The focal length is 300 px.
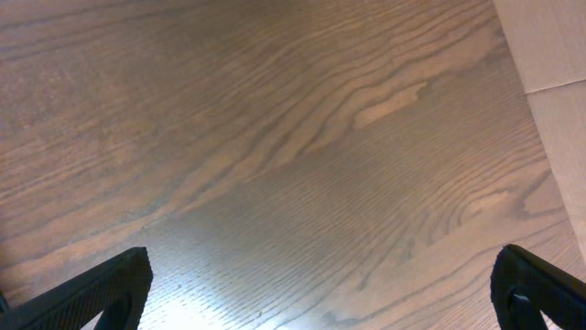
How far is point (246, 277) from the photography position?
1.060 ft

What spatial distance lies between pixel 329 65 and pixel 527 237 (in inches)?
15.07

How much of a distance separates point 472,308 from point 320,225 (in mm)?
268

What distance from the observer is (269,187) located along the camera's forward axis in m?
0.330

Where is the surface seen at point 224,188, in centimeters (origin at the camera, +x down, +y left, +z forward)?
(2.6, 7.0, 31.8)

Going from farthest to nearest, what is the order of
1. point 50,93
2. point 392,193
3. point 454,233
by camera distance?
point 454,233 > point 392,193 > point 50,93

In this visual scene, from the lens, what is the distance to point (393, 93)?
1.221 ft

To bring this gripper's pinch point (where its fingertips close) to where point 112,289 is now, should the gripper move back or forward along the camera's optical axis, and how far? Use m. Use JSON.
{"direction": "back", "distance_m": 0.018}

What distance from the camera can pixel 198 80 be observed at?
1.023 feet

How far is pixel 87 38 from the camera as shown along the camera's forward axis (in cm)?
28.5

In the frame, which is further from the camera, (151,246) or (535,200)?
(535,200)

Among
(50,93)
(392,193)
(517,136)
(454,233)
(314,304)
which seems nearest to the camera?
(50,93)

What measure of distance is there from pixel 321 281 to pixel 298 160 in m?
0.144

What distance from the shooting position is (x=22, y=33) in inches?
10.66

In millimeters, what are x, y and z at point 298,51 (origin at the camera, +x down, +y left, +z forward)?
(-128, -10, 340)

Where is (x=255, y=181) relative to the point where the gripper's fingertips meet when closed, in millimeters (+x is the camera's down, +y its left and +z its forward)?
(-16, 38, 232)

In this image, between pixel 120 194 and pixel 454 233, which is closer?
pixel 120 194

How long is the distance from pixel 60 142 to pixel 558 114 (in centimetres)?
60.0

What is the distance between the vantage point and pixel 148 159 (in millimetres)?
299

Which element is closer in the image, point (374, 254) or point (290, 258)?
point (290, 258)

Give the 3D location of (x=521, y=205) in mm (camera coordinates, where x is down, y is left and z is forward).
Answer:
(61, -335, 426)

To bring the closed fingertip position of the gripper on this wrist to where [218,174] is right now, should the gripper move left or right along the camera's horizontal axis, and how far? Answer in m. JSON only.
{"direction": "left", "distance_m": 0.076}

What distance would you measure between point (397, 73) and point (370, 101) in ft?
0.177

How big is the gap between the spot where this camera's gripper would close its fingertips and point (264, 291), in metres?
0.258

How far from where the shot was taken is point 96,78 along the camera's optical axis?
0.287m

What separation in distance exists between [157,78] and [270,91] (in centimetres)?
11.7

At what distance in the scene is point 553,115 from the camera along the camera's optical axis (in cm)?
40.9
